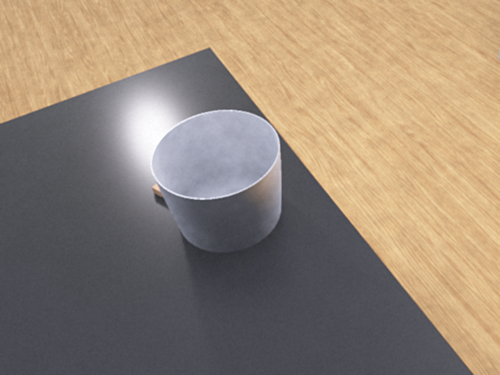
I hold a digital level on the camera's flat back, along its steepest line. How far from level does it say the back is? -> 45°
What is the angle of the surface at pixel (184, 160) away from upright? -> 5°
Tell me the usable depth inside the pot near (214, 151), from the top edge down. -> 12 cm
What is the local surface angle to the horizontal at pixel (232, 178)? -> 0°
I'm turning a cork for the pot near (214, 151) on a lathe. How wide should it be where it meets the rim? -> 18 cm
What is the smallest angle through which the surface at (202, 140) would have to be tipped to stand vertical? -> 5°
